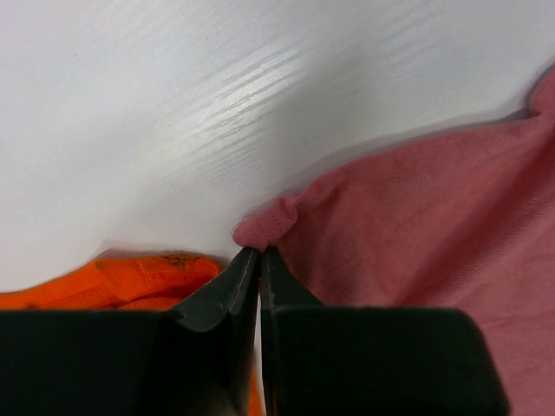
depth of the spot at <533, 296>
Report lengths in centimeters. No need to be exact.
14 centimeters
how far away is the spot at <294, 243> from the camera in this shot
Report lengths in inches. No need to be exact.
6 inches
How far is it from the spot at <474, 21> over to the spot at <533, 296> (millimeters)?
115 millimeters
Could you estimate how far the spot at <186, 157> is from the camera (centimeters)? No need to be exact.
14 centimeters
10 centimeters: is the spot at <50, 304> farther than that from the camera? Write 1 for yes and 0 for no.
1
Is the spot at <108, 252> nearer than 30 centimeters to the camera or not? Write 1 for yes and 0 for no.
1
